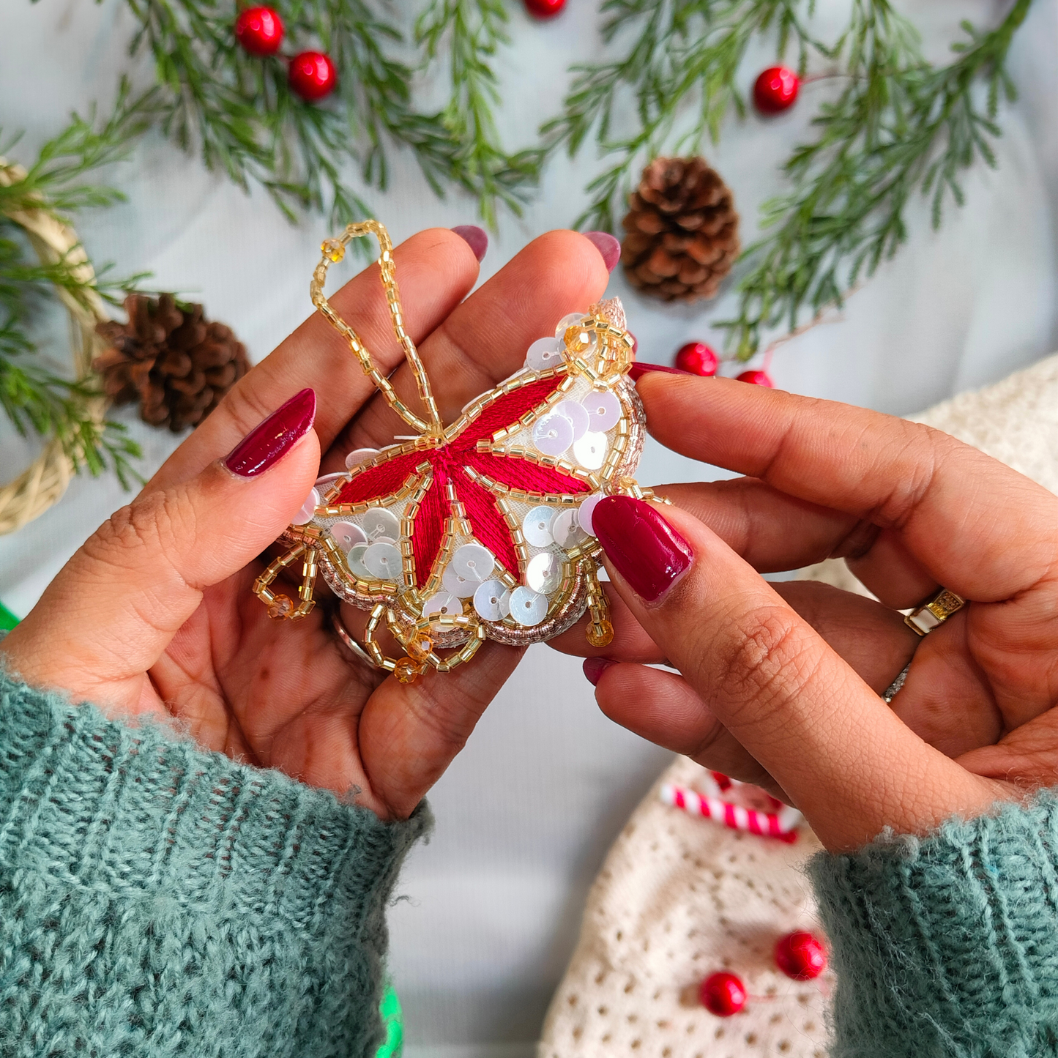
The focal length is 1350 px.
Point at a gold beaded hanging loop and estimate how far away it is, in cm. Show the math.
Location: (398, 323)
Edges: (341, 235), (432, 436)
Apparent size = √((432 - 341)² + (436 - 235)²) = 221 px
Actual size ≈ 4.0 cm
Distance from the camera = focal length · actual size / apparent size = 1350 · 4.0 / 221 = 24.4 cm
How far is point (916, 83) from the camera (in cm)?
31.1
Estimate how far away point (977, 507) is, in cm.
23.3
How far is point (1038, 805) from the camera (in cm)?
20.2
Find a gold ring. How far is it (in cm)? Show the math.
Location: (934, 611)
Edges: (909, 627), (958, 596)
Apparent size = √((958 - 909)² + (627 - 596)²) = 58 px
Actual size ≈ 1.1 cm
Distance from the camera = focal length · actual size / apparent size = 1350 · 1.1 / 58 = 25.6 cm
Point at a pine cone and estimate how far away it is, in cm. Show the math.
Location: (169, 361)
Edges: (97, 332), (236, 381)
Apparent size = √((236 - 97)² + (381 - 332)²) = 147 px
Actual size ≈ 3.3 cm
Distance from the camera = focal length · actual size / apparent size = 1350 · 3.3 / 147 = 30.3 cm
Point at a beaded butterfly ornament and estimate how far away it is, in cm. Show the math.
Location: (473, 496)
Edges: (365, 646), (622, 309)
Apparent size = √((622 - 365)² + (646 - 309)²) = 424 px
Actual size ≈ 7.6 cm
Distance from the camera = focal length · actual size / apparent size = 1350 · 7.6 / 424 = 24.2 cm
